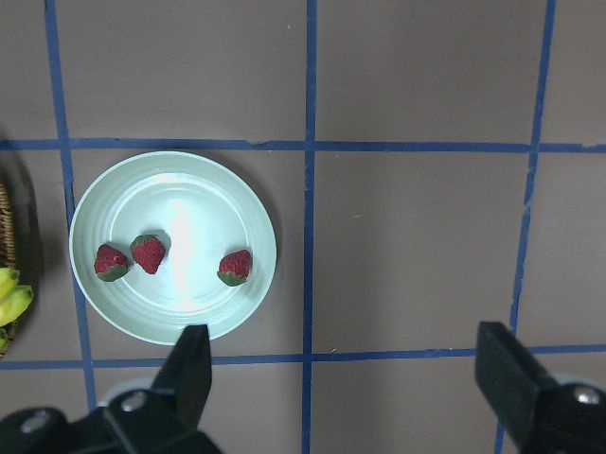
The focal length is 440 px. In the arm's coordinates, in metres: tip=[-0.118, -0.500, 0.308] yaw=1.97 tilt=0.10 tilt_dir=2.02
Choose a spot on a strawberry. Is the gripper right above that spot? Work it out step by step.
Strawberry: at (234, 267)
Going straight down, the gripper lands at: (299, 204)
Offset right in the picture ≈ -0.068 m
Offset up in the picture ≈ -0.055 m
Picture right, in the arm's axes = (cos(yaw), sin(yaw)) = (cos(1.97), sin(1.97)) = (-0.389, 0.921)
Picture up, in the arm's axes = (-sin(yaw), cos(yaw)) = (-0.921, -0.389)
Move = offset right · picture right + offset up · picture up = -0.068 · (-0.389, 0.921) + (-0.055) · (-0.921, -0.389) = (0.077, -0.041) m
Goal = tip + move = (-0.118, -0.500) + (0.077, -0.041) = (-0.041, -0.541) m
Length of the move = √(0.077² + (-0.041)²) = 0.087 m
Lined up (within 0.02 m)? 0.087 ≥ 0.02, so no
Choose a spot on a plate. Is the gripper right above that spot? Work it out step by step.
Plate: at (177, 196)
Going straight down, the gripper lands at: (299, 204)
Offset right in the picture ≈ -0.122 m
Offset up in the picture ≈ 0.014 m
Picture right, in the arm's axes = (cos(yaw), sin(yaw)) = (cos(1.97), sin(1.97)) = (-0.389, 0.921)
Picture up, in the arm's axes = (-sin(yaw), cos(yaw)) = (-0.921, -0.389)
Move = offset right · picture right + offset up · picture up = -0.122 · (-0.389, 0.921) + 0.014 · (-0.921, -0.389) = (0.035, -0.118) m
Goal = tip + move = (-0.118, -0.500) + (0.035, -0.118) = (-0.083, -0.618) m
Length of the move = √(0.035² + (-0.118)²) = 0.123 m
Lined up (within 0.02 m)? 0.123 ≥ 0.02, so no
